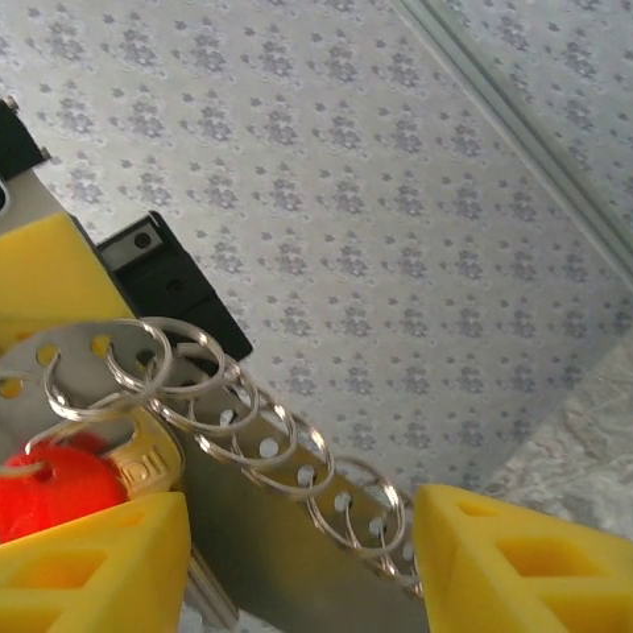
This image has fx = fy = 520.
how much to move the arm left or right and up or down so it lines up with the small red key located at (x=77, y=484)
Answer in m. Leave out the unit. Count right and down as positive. (-0.036, -0.012)
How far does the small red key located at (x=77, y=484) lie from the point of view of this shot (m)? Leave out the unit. 0.083
